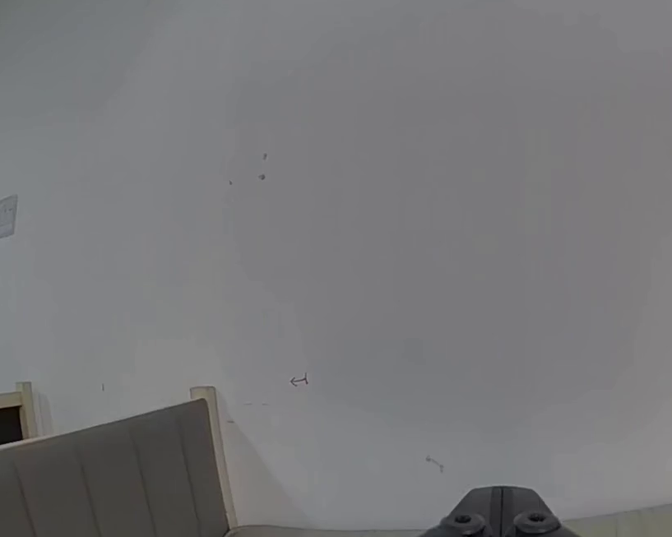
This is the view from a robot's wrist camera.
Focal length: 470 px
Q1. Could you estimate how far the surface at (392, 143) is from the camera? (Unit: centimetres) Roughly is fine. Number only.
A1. 104

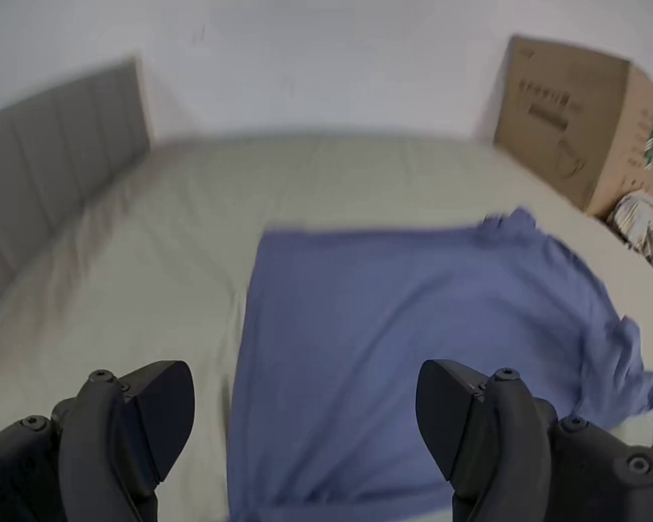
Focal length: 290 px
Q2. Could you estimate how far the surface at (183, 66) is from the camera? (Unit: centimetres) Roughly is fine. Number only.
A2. 74

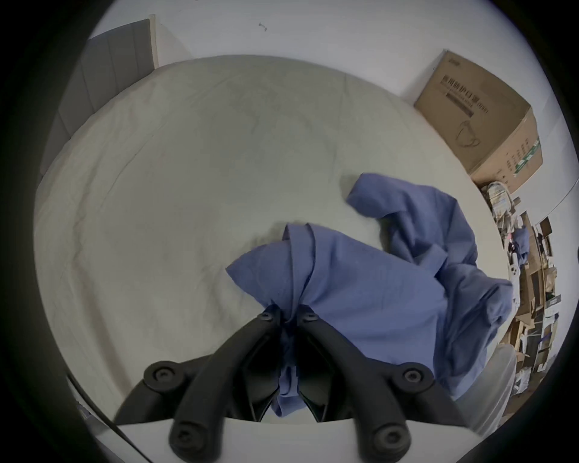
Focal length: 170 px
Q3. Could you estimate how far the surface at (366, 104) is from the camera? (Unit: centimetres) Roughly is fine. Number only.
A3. 37

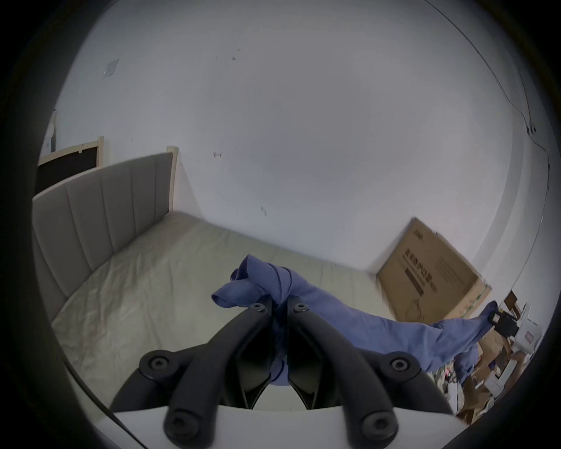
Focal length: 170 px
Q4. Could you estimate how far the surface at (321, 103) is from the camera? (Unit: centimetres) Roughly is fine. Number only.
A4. 65

